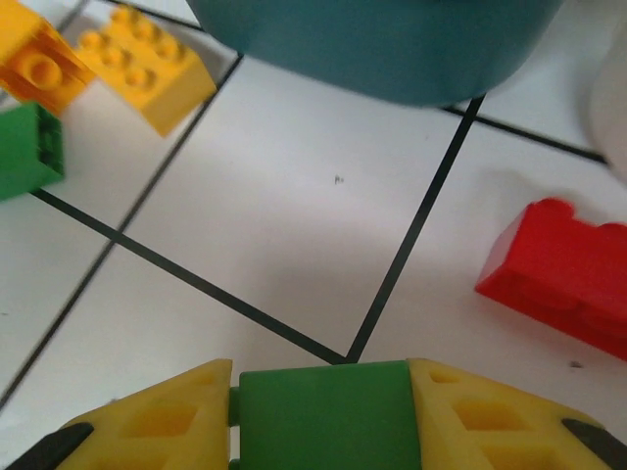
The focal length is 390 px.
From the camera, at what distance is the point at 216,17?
0.463 feet

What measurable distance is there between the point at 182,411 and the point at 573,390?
4.18 inches

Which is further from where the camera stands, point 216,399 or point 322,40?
point 322,40

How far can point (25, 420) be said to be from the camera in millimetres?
130

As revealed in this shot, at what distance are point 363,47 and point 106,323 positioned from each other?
0.417ft

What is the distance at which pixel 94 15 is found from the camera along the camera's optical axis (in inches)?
7.58

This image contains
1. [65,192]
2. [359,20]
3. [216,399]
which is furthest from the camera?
[65,192]

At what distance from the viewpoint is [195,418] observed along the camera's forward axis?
6.5cm

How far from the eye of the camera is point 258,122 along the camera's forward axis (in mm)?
156

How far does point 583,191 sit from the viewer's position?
0.417 feet

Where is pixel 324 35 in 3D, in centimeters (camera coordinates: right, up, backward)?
(0.4, 6.3, -11.9)

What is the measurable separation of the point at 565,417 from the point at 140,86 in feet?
0.52

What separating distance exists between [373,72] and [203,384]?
0.11m

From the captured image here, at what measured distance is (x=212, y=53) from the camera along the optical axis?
0.17 meters

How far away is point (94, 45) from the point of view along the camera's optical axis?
0.15 metres

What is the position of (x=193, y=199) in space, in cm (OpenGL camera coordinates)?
(-4.6, 1.5, -14.9)

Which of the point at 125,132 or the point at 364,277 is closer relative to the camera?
the point at 364,277

